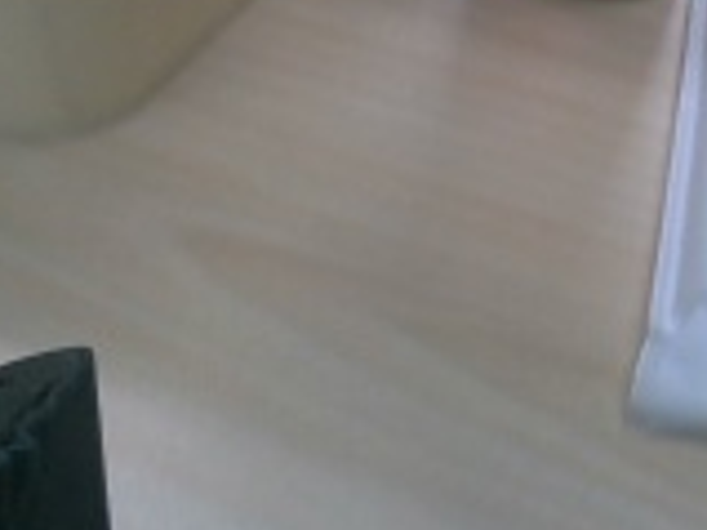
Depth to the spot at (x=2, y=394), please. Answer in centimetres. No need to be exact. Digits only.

8

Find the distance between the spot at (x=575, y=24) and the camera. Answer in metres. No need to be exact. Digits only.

0.26

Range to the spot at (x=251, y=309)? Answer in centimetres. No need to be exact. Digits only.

20

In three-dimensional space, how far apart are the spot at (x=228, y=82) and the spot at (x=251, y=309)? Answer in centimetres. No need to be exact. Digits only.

7

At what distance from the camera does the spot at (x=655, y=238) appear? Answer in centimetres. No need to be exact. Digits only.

22

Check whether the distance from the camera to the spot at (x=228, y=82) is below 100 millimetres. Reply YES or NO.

NO

